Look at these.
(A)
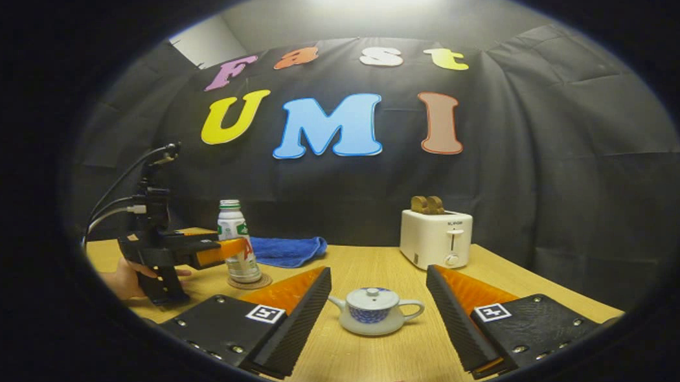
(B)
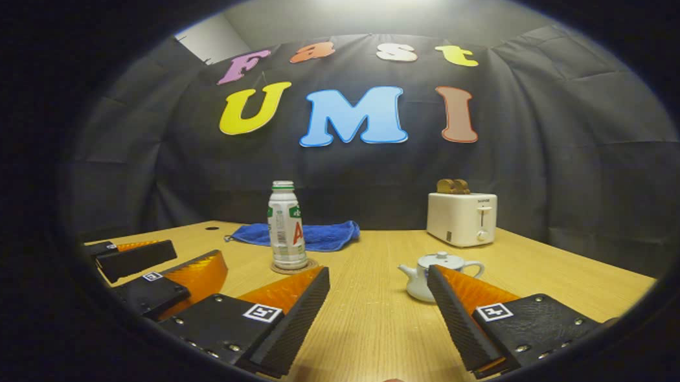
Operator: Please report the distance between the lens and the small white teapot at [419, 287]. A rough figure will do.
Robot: 21cm
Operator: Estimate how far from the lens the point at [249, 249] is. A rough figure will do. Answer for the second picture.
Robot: 47cm
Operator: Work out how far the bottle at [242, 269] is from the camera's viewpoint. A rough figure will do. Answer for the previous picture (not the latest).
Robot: 30cm
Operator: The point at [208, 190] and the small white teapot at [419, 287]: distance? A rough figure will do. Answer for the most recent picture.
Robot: 84cm
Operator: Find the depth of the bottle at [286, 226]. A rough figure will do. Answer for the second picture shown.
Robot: 33cm
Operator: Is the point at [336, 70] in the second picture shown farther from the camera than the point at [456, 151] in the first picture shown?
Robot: yep
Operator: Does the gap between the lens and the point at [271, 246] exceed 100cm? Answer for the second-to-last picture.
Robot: nope
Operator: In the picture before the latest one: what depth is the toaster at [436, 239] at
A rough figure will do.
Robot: 38cm
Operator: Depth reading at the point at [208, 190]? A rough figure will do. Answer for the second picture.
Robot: 69cm
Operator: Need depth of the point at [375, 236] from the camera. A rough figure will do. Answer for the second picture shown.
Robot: 59cm
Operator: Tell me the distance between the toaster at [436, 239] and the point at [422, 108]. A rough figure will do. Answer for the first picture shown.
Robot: 51cm
